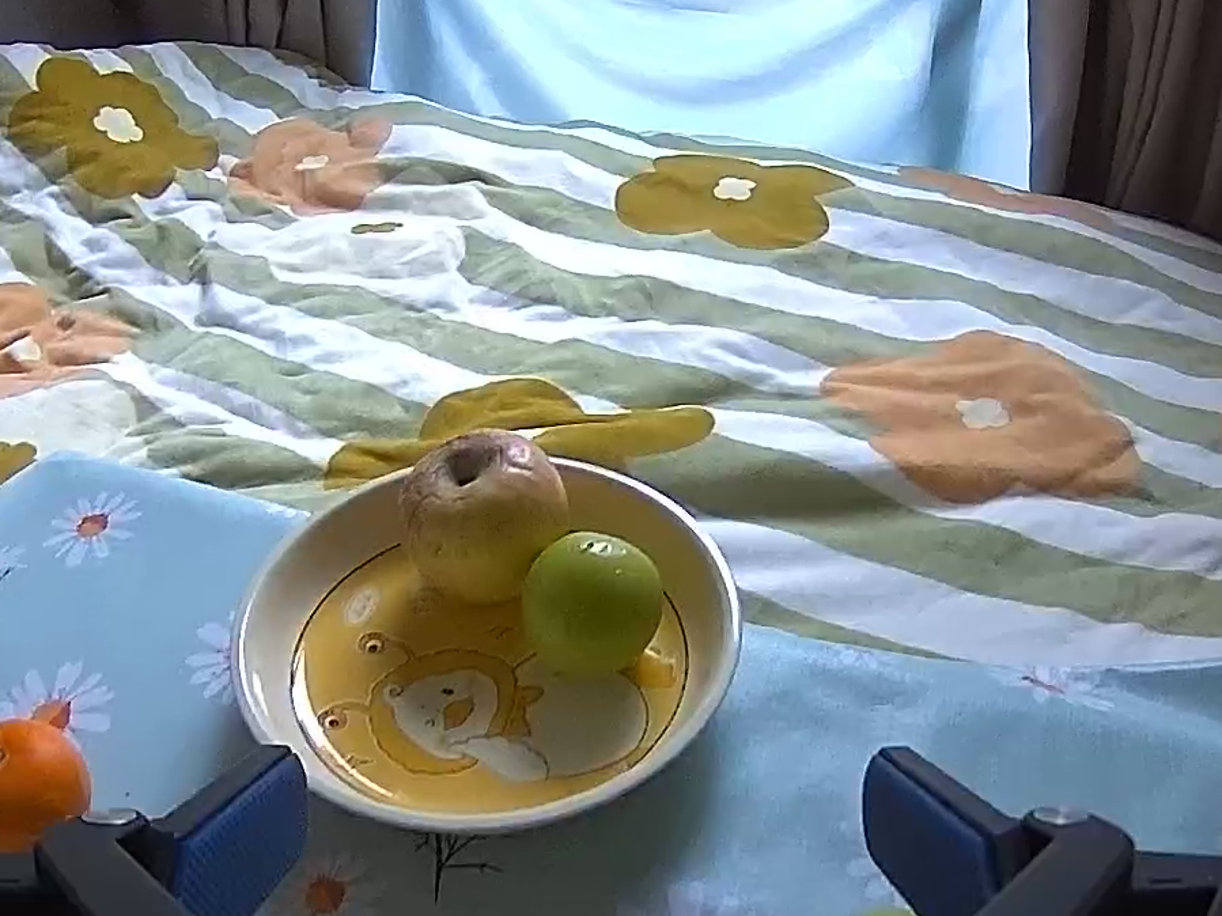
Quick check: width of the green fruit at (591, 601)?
Around 2.1 inches across.

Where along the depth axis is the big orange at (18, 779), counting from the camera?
12.6 inches.

